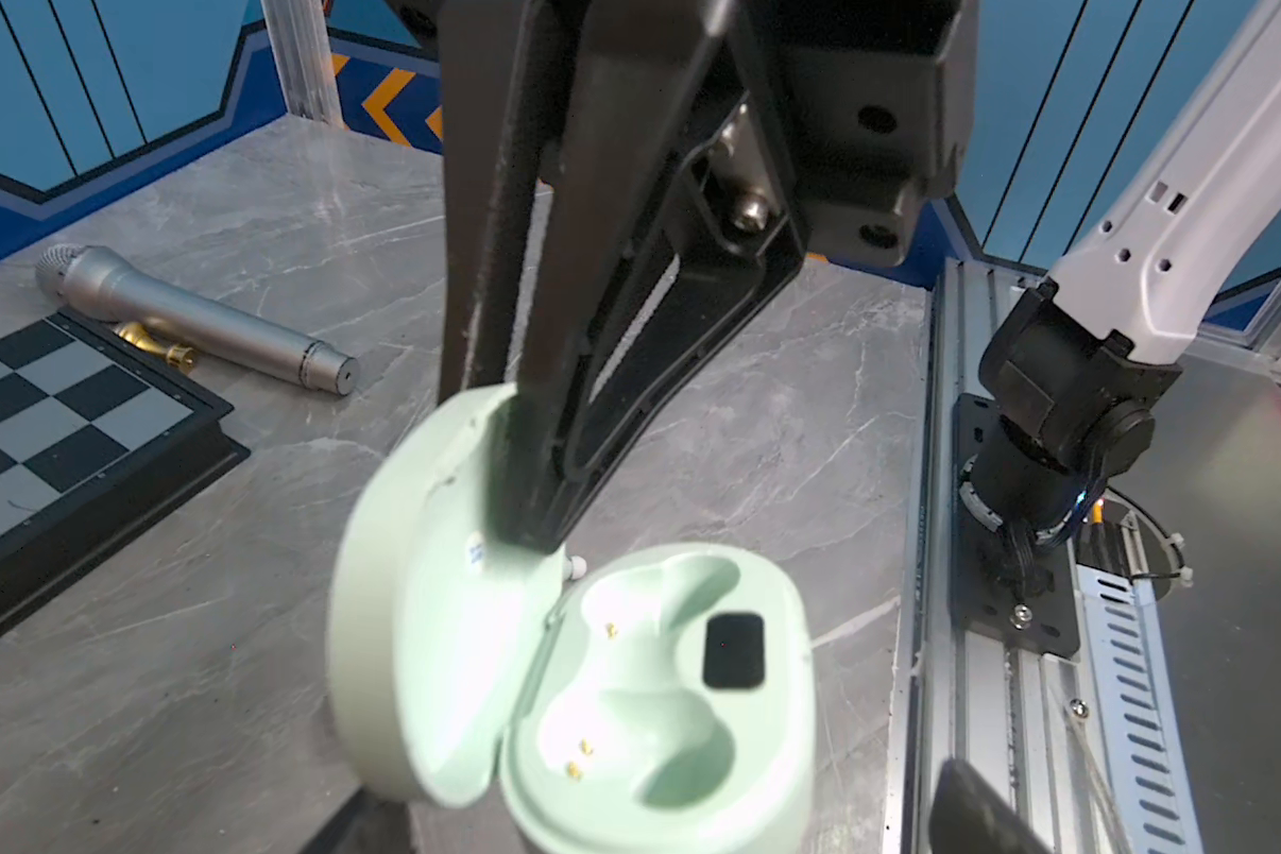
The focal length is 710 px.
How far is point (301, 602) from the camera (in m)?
0.379
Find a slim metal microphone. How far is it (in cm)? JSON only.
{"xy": [91, 279], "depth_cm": 48.5}
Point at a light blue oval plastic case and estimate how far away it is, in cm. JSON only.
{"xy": [573, 655], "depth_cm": 10.5}
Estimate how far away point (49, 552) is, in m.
0.361
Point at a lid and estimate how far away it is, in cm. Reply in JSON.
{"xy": [410, 709], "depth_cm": 8.0}
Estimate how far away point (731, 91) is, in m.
0.103
